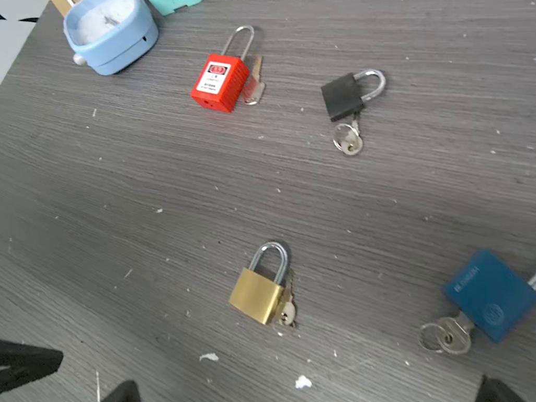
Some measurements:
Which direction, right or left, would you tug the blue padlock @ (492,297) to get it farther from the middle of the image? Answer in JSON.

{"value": "right"}

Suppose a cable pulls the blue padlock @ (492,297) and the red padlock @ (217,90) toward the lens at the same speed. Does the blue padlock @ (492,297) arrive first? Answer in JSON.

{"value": "yes"}

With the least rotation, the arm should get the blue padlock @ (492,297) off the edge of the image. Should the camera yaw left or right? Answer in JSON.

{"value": "left"}

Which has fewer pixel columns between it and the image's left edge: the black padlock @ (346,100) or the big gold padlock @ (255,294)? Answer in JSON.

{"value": "the big gold padlock"}

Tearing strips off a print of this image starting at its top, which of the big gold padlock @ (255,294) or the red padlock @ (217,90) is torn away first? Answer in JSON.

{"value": "the red padlock"}

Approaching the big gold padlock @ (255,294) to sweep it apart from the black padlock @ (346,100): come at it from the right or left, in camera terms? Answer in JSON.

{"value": "right"}

